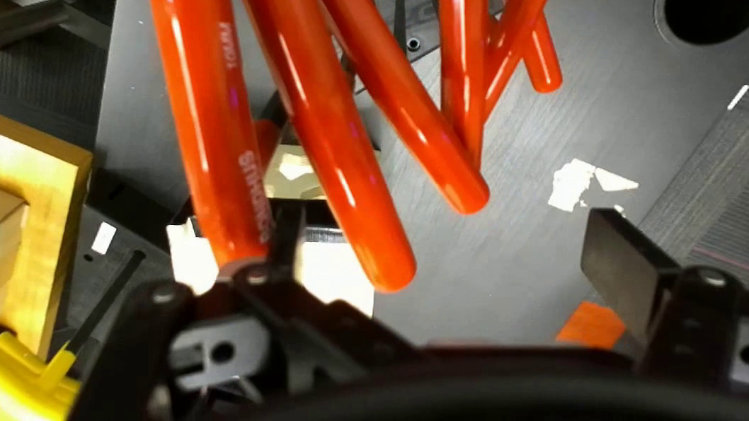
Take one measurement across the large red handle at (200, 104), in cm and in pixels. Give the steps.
Actual span: about 1.9 cm
Opposite edges: (172, 110), (247, 96)
Apparent span = sqrt((247 - 172)^2 + (110 - 96)^2) = 76 px
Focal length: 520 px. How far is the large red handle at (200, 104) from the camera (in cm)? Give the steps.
Depth = focal length * actual span / apparent span = 520 * 1.9 / 76 = 13.0 cm
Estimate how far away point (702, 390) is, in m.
0.075
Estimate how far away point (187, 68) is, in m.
0.126
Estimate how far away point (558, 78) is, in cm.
22.6
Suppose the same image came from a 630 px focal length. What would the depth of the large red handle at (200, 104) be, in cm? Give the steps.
Depth = focal length * actual span / apparent span = 630 * 1.9 / 76 = 15.8 cm
